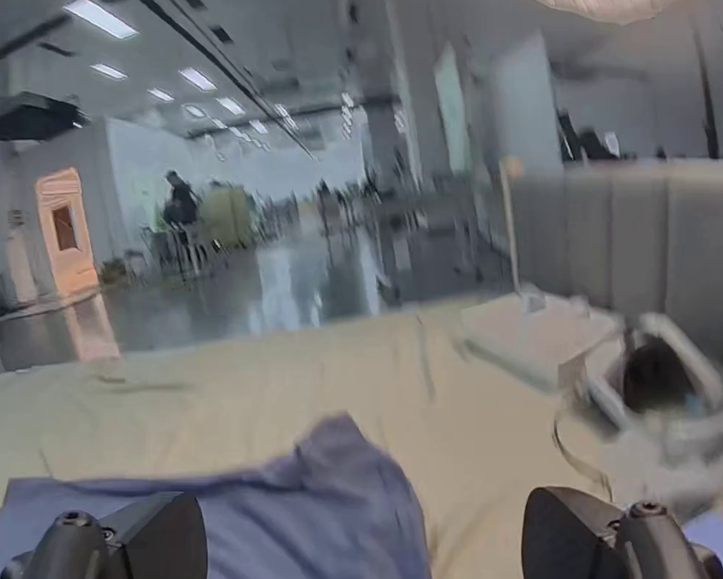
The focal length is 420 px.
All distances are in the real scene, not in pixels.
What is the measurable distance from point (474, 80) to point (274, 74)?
431.8 centimetres

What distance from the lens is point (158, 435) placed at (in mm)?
675

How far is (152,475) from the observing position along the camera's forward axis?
555 mm

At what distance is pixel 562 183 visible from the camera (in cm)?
87.2

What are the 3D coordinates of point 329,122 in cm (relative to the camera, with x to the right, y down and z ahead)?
(-56.1, -298.9, 707.5)

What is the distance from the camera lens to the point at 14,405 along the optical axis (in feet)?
2.789

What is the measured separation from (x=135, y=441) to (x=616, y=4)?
1.542 m

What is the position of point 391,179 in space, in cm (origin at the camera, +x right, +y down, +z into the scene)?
(52.4, -195.4, 722.7)

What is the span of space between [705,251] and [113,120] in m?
8.137

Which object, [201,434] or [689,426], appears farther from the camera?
[201,434]

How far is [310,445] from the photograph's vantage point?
560mm

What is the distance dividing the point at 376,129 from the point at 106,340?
5.666 metres

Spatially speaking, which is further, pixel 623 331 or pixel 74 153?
pixel 74 153

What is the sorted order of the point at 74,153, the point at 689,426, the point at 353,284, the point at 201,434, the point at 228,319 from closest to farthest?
the point at 689,426 → the point at 201,434 → the point at 228,319 → the point at 353,284 → the point at 74,153

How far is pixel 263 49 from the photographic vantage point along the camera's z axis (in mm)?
6676

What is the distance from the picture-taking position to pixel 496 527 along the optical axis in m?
0.397

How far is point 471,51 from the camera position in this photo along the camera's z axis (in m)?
5.690

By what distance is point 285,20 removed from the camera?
21.074ft

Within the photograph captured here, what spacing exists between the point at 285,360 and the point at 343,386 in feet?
0.739

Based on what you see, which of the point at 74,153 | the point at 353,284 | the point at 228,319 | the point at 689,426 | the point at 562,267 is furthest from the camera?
the point at 74,153

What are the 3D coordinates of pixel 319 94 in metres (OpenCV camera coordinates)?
(-0.753, -3.547, 7.052)

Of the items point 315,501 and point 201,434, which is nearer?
point 315,501

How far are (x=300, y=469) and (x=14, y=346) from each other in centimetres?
494.5
